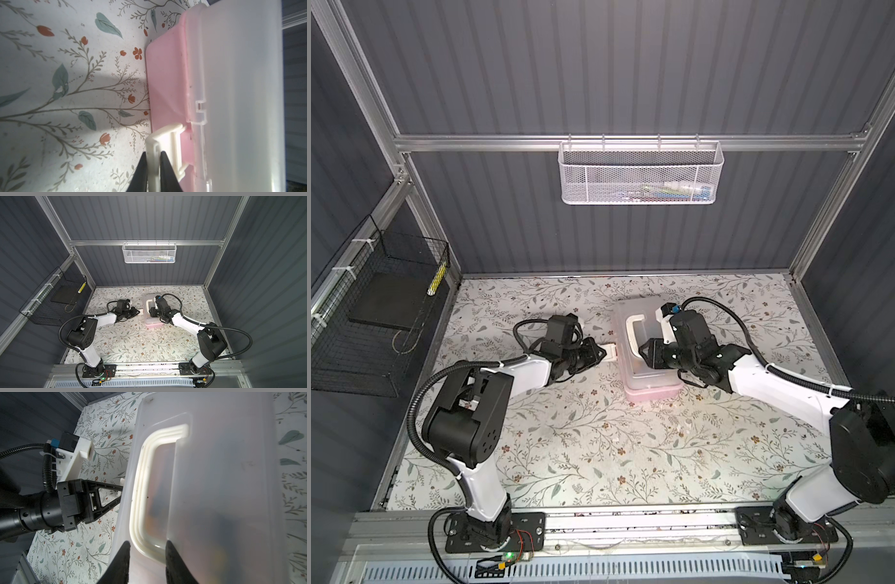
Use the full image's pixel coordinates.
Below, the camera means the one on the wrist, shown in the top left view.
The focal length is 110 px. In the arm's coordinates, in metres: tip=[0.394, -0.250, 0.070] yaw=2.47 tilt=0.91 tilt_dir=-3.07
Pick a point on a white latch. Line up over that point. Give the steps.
White latch: at (166, 141)
Spot straight below the gripper: (122, 144)
Error right in the image: about 0.005 m
Error up in the image: about 0.014 m
Image right, in the arm's axes = (cos(yaw), sin(yaw)) = (cos(2.47), sin(2.47)) = (-0.783, 0.622)
Image up, in the arm's axes = (-sin(yaw), cos(yaw)) = (-0.622, -0.783)
Move = error right * image right + error up * image up = 0.005 * (-0.783, 0.622) + 0.014 * (-0.622, -0.783) = (-0.013, -0.008) m
Goal = tip + move = (0.394, -0.250) + (-0.013, -0.008) = (0.381, -0.258) m
Distance to move = sqrt((-0.013)^2 + (-0.008)^2) = 0.015 m
Lined up before moving (within 0.02 m)? 0.015 < 0.02, so yes
